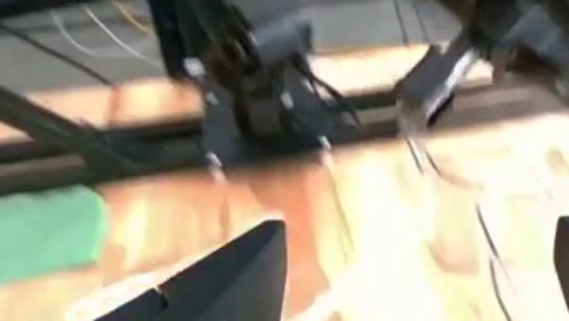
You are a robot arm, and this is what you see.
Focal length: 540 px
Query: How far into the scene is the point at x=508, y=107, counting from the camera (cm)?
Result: Estimated at 57.1cm.
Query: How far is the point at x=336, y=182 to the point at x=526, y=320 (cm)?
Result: Around 21.8cm.
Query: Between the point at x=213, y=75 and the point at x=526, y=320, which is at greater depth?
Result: Probably the point at x=213, y=75.
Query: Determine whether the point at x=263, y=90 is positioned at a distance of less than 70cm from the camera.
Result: yes
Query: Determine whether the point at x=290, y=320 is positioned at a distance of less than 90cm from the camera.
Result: yes
